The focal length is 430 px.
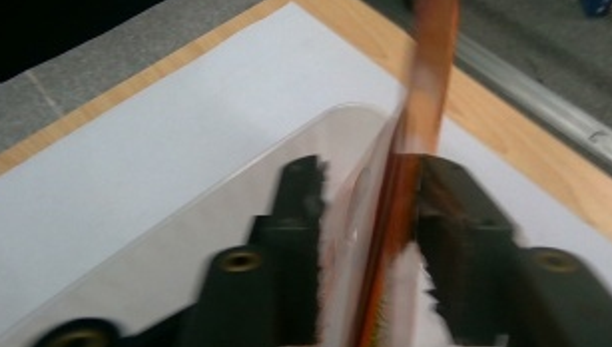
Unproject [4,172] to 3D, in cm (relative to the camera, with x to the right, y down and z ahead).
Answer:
(-24.1, -0.1, 36.0)

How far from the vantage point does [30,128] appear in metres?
1.19

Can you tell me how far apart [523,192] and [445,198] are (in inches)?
10.36

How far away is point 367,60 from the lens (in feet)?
1.27

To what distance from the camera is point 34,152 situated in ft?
1.21

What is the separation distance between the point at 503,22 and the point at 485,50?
140 millimetres

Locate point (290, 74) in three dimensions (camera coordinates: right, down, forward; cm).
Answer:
(-1.4, -8.8, 38.7)

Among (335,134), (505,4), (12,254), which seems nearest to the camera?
(335,134)

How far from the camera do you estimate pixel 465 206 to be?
0.08 metres

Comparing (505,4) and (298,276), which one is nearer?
(298,276)

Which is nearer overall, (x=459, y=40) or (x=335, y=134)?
(x=335, y=134)

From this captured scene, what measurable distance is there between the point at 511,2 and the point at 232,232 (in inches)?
55.39

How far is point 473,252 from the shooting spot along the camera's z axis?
72 mm

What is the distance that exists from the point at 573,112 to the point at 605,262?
100.9 centimetres

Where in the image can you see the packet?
(409, 142)

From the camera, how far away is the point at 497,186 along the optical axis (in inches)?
12.36

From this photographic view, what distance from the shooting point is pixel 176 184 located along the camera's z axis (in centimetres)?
33.7

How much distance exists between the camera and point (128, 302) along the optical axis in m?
0.24
